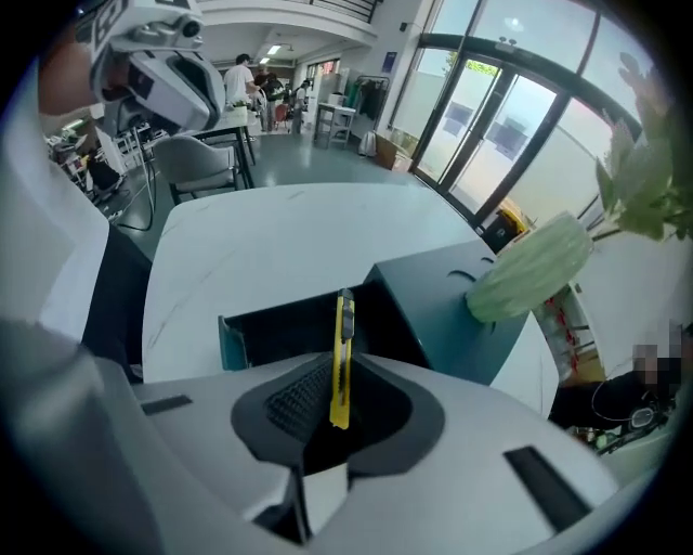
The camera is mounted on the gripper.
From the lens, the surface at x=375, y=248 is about 10.4 inches away.
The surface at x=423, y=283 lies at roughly 6.1 inches from the camera.
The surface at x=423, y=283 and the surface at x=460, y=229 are 13.7 inches apart.
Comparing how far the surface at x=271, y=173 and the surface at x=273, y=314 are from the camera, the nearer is the surface at x=273, y=314.
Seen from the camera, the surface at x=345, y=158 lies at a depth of 96.6 inches.
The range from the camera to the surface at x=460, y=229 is 14.9 inches.
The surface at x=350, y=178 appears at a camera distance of 81.2 inches.
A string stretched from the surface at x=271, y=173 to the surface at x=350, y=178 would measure 41.0 inches.
